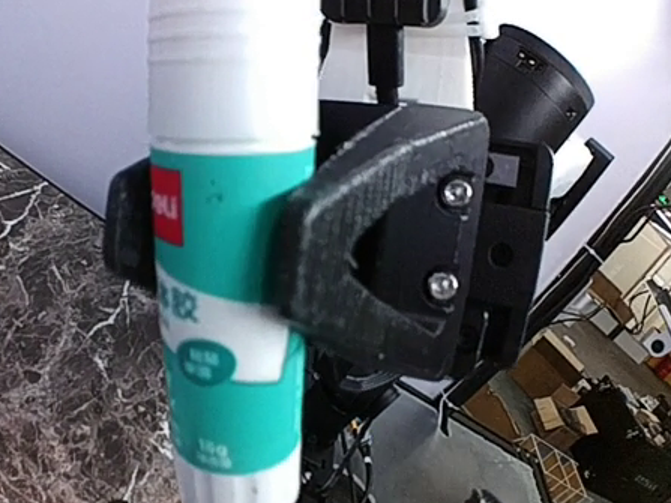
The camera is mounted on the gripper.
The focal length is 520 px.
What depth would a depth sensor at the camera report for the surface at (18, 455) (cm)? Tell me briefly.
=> It's 32.6 cm away.
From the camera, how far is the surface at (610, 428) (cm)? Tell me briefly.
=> Maybe 295.5 cm.
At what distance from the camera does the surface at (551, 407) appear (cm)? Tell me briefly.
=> 320.4 cm.
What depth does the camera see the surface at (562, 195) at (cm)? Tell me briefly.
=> Around 43.6 cm.
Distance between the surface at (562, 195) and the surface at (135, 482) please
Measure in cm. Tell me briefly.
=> My estimate is 44.9 cm.
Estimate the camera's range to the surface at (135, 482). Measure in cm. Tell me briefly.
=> 38.3 cm, roughly.
